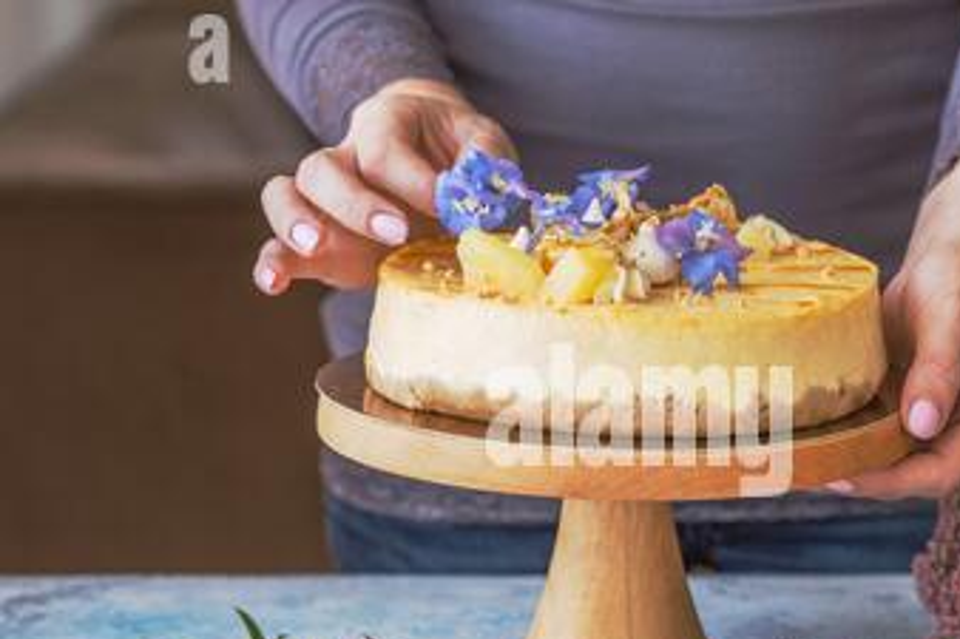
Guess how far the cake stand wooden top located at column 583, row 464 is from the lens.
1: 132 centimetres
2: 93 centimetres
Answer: 1
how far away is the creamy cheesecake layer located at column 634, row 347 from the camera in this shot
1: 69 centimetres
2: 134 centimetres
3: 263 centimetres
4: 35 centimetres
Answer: 2
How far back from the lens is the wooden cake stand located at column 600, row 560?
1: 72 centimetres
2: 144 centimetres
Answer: 2
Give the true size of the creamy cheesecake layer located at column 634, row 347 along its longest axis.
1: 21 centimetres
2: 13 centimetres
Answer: 1
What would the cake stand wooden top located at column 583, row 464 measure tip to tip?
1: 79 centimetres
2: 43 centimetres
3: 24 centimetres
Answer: 3
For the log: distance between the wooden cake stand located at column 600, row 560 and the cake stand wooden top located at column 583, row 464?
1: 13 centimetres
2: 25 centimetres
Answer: 1
